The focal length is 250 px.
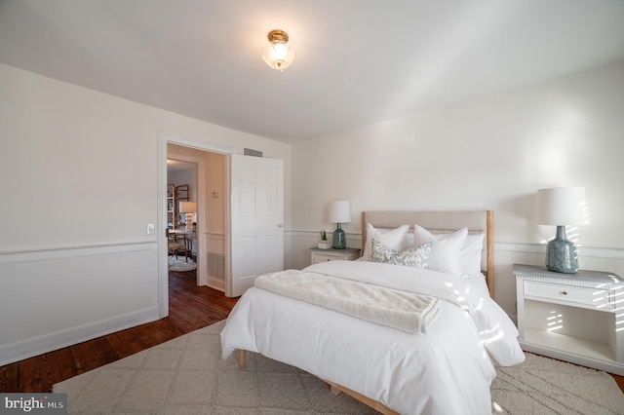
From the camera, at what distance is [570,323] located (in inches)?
91.4

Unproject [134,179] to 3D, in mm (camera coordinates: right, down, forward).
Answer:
(-2011, -314, 2818)

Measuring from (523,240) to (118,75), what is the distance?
4204mm

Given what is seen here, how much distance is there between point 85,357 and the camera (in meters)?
2.21

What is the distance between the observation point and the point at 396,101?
2.85 metres

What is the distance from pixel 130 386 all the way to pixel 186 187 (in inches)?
250

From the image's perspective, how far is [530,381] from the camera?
1828mm

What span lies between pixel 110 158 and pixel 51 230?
2.82 feet

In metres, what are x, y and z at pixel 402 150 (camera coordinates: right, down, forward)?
(1.22, -0.77, 3.37)

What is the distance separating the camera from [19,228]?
2172 mm

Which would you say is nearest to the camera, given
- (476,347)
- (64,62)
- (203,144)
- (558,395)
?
(476,347)

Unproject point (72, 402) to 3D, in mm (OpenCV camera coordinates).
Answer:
(-1596, 1304, 1663)

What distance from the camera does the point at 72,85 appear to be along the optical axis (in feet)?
7.99

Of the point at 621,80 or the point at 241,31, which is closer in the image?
the point at 241,31

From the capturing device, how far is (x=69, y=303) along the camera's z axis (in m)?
2.40

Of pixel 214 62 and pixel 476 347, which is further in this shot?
pixel 214 62

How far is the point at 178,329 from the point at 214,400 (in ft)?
4.40

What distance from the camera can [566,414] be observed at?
153 cm

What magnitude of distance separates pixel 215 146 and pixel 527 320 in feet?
13.8

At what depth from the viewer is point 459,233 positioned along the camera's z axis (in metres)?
2.50

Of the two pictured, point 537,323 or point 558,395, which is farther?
point 537,323

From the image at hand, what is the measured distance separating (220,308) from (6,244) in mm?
2126

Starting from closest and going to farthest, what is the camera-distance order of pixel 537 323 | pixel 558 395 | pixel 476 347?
1. pixel 476 347
2. pixel 558 395
3. pixel 537 323
